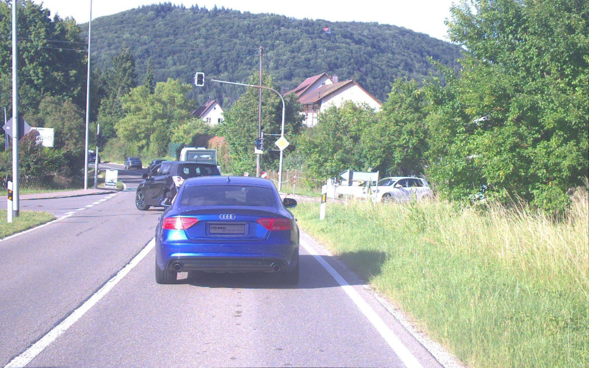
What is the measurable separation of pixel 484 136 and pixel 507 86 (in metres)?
1.71

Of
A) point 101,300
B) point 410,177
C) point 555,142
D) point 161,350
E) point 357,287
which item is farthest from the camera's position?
point 410,177

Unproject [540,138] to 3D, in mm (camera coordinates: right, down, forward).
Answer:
(5222, -867, 22152)

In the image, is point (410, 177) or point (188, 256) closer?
point (188, 256)

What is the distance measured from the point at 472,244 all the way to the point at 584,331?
8030 mm

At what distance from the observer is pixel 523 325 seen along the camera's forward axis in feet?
29.9

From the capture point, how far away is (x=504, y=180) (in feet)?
71.4

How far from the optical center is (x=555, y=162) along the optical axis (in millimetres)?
21208

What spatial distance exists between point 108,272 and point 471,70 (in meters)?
11.0

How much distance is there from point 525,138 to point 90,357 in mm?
15527

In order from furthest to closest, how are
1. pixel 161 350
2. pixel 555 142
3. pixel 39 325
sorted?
pixel 555 142 > pixel 39 325 > pixel 161 350

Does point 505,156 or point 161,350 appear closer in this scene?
point 161,350

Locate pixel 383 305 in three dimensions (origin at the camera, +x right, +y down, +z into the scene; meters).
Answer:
(1.00, 1.38, 11.63)

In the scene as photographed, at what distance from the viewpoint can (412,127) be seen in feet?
176

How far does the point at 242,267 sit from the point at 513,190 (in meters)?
11.4

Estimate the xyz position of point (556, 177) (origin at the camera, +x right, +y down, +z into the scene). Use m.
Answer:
(5.66, -0.06, 22.54)

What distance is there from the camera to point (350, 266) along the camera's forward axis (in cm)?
1631

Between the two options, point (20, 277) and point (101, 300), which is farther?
point (20, 277)

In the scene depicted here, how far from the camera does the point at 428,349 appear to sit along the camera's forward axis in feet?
29.2

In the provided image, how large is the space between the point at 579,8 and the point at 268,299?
13212mm

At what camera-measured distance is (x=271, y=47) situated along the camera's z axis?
256 ft

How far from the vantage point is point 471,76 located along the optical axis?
22880mm

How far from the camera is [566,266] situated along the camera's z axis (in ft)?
43.4
